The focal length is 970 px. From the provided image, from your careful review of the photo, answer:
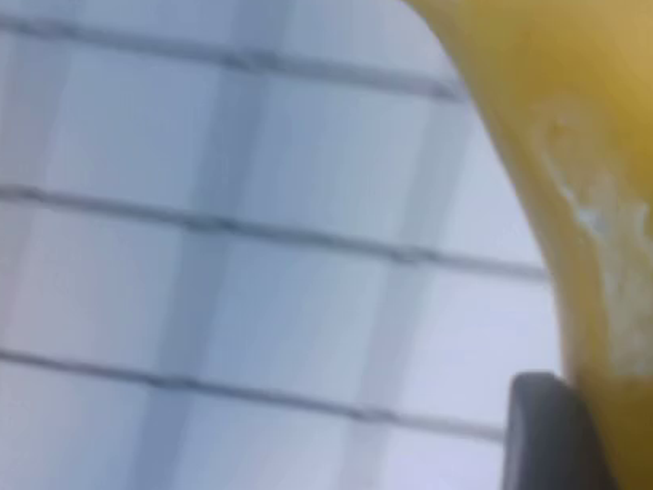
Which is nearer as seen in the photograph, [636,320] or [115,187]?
[636,320]

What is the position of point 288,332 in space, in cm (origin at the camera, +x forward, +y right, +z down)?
(22.8, -0.9, 2.1)

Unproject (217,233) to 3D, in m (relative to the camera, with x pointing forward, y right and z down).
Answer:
(0.228, -0.025, -0.003)

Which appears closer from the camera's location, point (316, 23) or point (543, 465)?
point (543, 465)

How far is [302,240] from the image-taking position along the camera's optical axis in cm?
22.6

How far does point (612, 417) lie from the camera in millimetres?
107

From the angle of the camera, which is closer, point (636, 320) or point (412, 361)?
point (636, 320)

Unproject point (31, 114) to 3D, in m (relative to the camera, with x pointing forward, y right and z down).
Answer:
(0.228, -0.068, -0.030)

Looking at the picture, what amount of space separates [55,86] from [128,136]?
2.0 cm

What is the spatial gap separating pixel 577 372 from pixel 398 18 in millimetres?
127

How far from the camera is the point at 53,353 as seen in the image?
23.5 centimetres

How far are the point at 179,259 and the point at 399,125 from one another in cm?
6.0

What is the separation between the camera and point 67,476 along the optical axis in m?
0.237

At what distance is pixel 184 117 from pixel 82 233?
37mm

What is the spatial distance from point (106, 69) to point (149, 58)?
1.0cm

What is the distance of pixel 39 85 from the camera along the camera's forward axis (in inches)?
8.98

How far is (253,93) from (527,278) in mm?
76

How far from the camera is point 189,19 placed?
225 millimetres

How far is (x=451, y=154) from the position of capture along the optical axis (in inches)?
8.72

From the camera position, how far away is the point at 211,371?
231mm

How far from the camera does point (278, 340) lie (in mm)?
229
